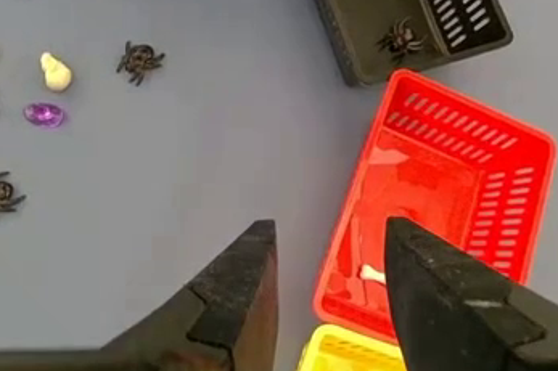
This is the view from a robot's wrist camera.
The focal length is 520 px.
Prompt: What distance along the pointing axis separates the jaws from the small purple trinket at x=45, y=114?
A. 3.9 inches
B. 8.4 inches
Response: B.

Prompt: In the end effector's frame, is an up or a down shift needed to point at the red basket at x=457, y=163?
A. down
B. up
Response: A.

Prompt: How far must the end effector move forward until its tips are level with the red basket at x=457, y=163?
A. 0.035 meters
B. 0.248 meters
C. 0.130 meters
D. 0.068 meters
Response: B.

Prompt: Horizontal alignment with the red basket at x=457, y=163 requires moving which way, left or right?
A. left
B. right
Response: B.

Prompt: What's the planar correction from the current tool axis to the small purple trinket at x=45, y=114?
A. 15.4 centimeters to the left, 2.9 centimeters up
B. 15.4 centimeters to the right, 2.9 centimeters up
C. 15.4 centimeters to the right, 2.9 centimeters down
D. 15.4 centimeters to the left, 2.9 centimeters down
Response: D.

